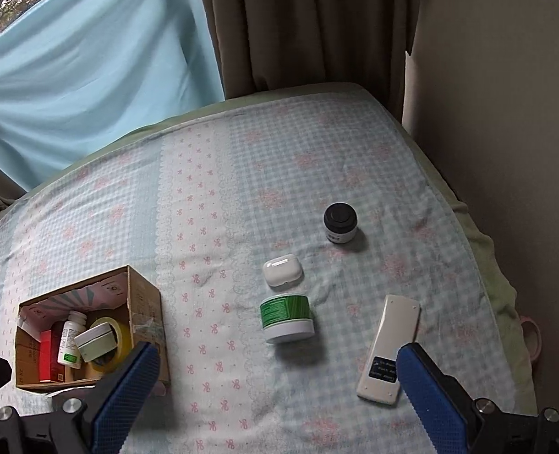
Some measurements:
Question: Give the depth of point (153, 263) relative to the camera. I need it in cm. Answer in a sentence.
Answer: In this image, the depth of point (153, 263) is roughly 51.2cm.

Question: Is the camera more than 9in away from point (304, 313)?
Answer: yes

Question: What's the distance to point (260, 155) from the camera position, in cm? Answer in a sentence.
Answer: Seen from the camera, point (260, 155) lies at a depth of 61.2cm.

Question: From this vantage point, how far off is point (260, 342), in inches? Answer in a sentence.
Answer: The z-distance from the camera to point (260, 342) is 15.4in.

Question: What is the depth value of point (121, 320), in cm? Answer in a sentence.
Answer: Point (121, 320) appears at a camera distance of 42.8cm.

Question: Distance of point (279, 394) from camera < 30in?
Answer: yes

